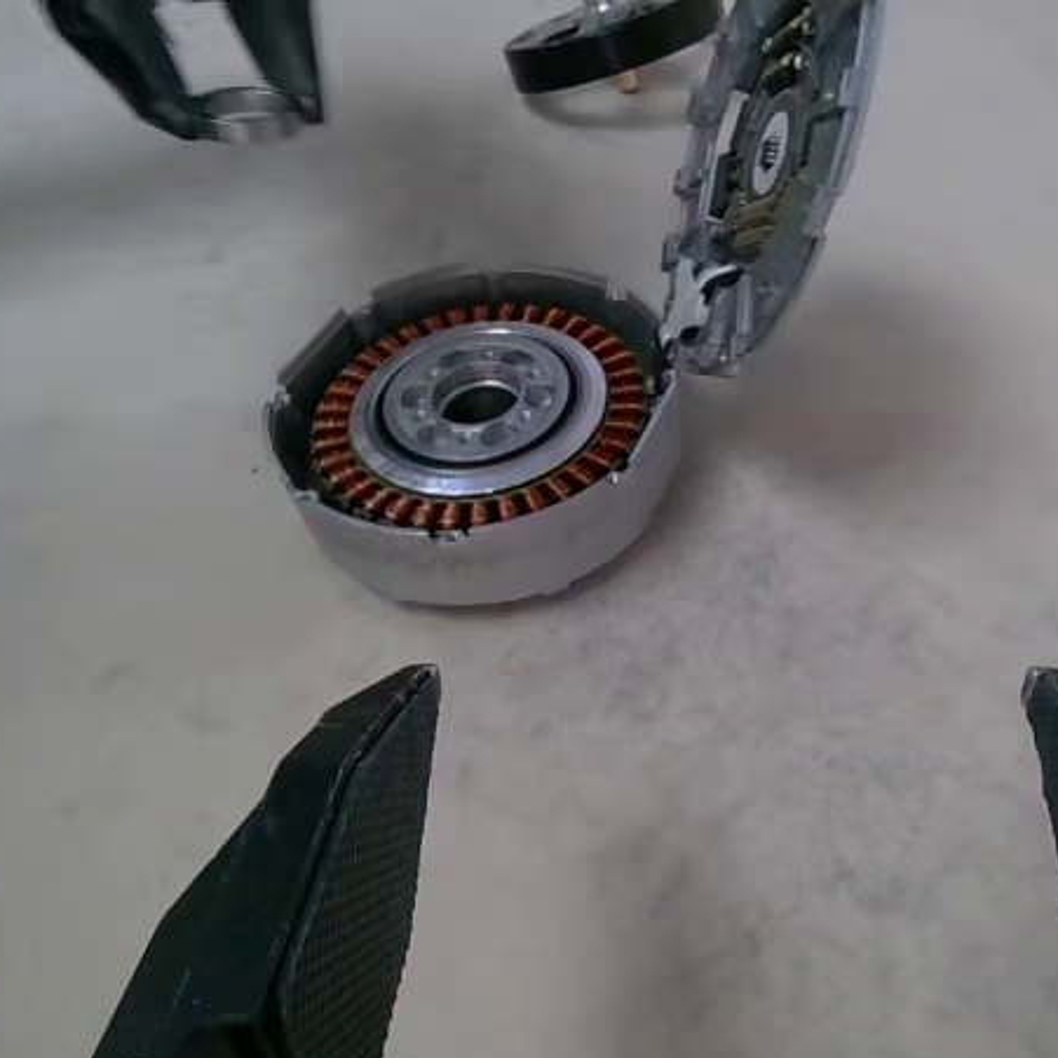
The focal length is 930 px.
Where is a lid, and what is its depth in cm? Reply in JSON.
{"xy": [780, 104], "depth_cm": 17.8}
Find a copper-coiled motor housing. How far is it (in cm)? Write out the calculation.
Location: (472, 432)
Edge pixels: (266, 436), (676, 436)
Size in the image = 676 - 266 = 410 px
Actual size ≈ 8.8 cm
Depth = focal length × actual size / size in the image = 930 × 8.8 / 410 = 20.0 cm
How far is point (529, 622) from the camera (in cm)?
19.5
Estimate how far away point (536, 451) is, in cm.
19.6
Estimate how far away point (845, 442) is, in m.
0.22
